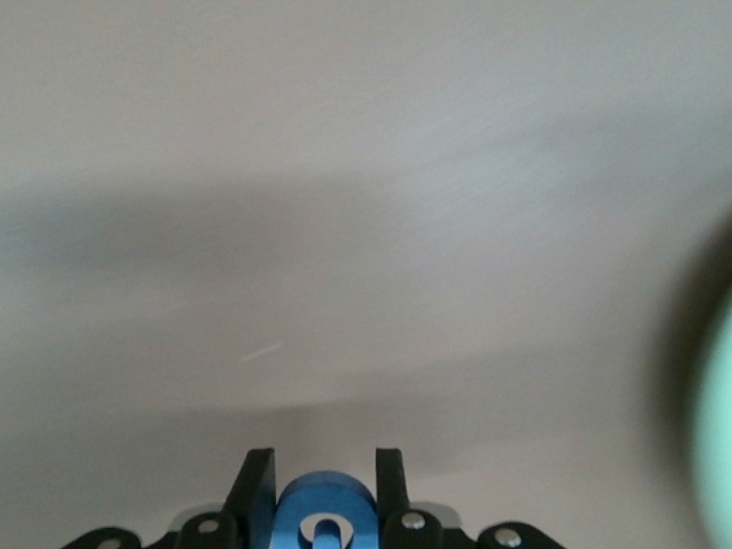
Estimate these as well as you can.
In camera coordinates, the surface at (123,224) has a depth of 18.8 cm.
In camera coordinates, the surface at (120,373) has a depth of 19.4 cm.
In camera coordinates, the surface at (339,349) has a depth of 20.0 cm.
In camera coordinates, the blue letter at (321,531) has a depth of 14.3 cm.
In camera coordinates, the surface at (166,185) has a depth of 18.7 cm.
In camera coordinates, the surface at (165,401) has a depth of 19.7 cm.
